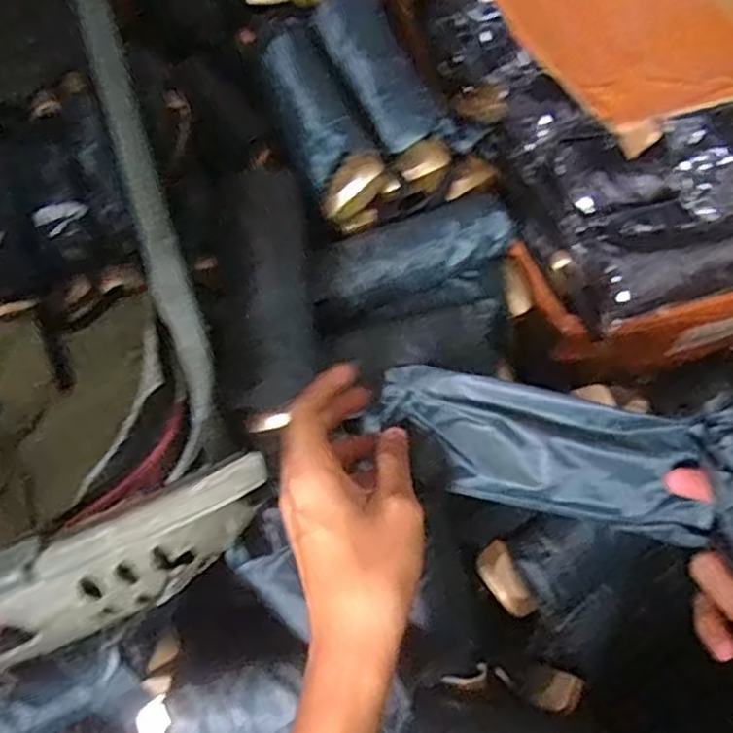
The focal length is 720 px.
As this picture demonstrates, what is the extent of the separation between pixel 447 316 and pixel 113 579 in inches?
9.73

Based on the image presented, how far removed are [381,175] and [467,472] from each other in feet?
0.669

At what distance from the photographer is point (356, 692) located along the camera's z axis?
0.989 feet

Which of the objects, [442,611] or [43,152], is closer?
[442,611]

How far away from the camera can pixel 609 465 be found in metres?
0.355

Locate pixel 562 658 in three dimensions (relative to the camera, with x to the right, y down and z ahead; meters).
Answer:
(0.133, 0.199, 0.491)

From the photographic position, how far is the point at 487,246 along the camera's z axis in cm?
47.3

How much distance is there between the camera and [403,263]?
46.6 centimetres

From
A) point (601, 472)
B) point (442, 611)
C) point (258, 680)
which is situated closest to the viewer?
point (601, 472)

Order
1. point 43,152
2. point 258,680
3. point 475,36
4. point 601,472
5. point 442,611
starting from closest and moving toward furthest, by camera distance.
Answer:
1. point 601,472
2. point 258,680
3. point 442,611
4. point 475,36
5. point 43,152

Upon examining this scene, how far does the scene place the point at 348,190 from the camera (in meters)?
0.468

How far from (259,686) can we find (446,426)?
0.700 ft

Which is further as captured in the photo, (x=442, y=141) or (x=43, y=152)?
(x=43, y=152)

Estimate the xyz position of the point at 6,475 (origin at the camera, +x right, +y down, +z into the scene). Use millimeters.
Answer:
(-308, 93, 615)

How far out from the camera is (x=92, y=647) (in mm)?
457

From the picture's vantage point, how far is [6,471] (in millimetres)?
618

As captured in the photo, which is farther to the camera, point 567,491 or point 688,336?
point 688,336

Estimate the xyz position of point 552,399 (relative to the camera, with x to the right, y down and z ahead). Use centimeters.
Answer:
(9.5, 1.7, 36.6)

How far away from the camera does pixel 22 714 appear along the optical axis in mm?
440

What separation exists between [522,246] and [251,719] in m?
0.360

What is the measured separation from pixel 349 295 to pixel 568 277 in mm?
153

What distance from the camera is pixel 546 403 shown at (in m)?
0.366
